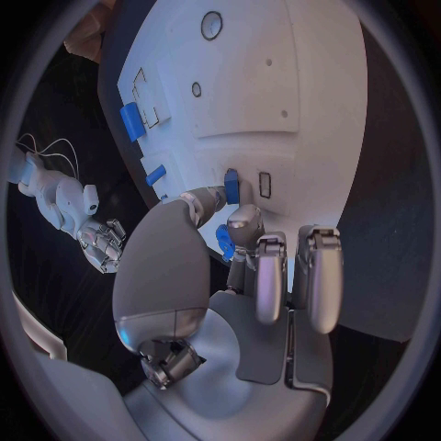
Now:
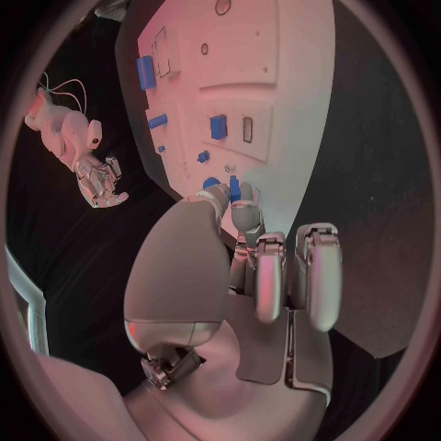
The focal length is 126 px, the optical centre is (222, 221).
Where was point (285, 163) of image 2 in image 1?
[309, 214]
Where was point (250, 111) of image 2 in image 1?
[267, 165]
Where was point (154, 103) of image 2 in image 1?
[149, 154]
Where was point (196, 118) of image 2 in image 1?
[198, 170]
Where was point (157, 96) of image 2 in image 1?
[150, 147]
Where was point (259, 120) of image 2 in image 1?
[279, 175]
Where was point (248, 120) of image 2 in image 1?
[265, 175]
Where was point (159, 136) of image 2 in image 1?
[161, 188]
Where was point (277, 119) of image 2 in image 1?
[299, 171]
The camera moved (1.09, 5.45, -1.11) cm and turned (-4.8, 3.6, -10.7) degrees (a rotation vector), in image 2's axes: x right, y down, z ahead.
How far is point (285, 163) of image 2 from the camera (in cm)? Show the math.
Match in image 1: (309, 214)
Lens distortion: too large to triangulate
Estimated depth ≈ 12.8 cm
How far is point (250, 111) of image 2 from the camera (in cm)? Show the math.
Match in image 1: (267, 165)
Lens distortion: too large to triangulate
Estimated depth ≈ 11.7 cm
